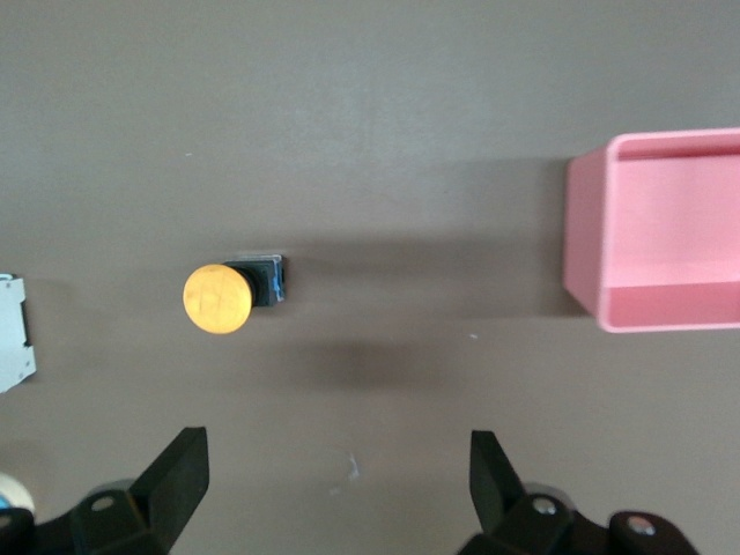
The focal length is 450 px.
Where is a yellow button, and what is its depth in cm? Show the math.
Position in the image: (216, 294)
Endpoints: (183, 299), (251, 299)
Apparent size = 251 − 183 = 68 px
True size ≈ 3.8 cm
Distance from the camera = focal length × true size ÷ apparent size = 450 × 3.8 ÷ 68 = 25.1 cm
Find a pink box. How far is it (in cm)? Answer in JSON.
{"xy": [653, 197], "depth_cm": 30.4}
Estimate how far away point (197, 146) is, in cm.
30.2
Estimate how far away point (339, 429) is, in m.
0.345
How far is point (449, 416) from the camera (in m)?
0.342
